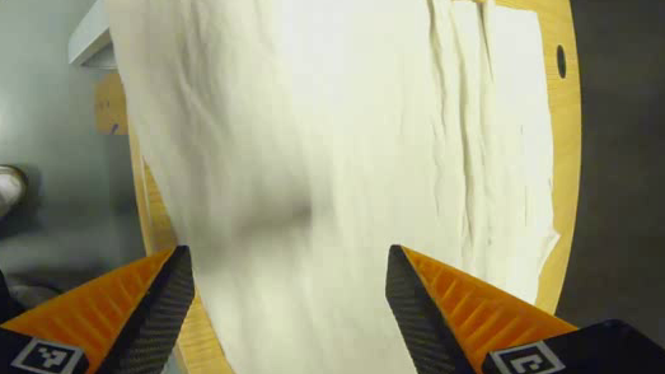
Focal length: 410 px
estimated depth of the spot at pixel column 218, row 207: 16 cm
camera depth of the spot at pixel column 19, row 102: 56 cm
distance from the spot at pixel column 56, row 82 to the spot at pixel column 218, row 207: 67 cm
measured depth of the spot at pixel column 445, row 171: 27 cm
lens-to-spot at pixel column 265, row 218 distance: 18 cm
